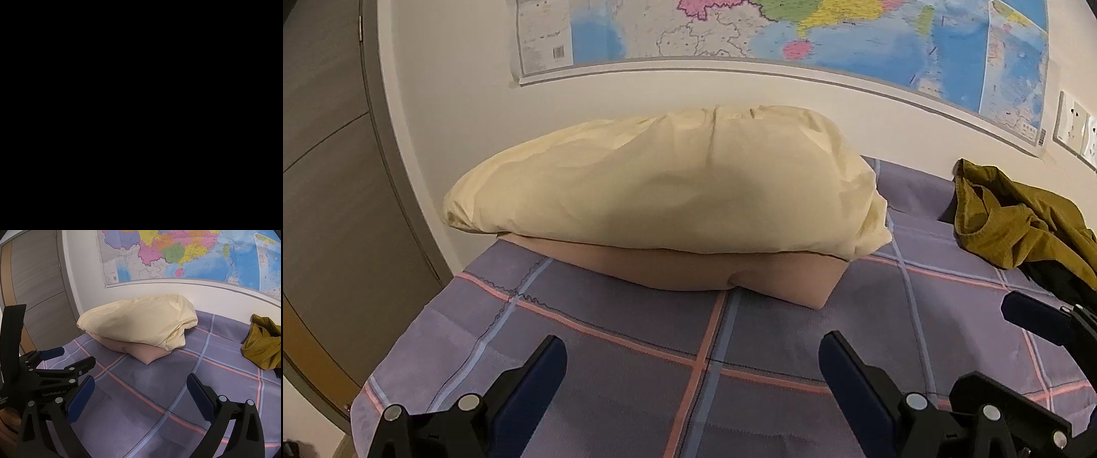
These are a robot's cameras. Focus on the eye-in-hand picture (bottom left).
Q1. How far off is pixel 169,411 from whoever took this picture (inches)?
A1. roughly 6 inches

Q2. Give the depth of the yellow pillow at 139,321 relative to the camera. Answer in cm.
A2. roughly 25 centimeters

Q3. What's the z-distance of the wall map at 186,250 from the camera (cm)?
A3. roughly 23 centimeters

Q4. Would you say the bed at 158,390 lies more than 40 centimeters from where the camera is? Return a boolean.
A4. false

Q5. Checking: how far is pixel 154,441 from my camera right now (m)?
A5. roughly 0.11 meters

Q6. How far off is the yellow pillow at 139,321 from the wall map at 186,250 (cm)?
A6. roughly 25 centimeters

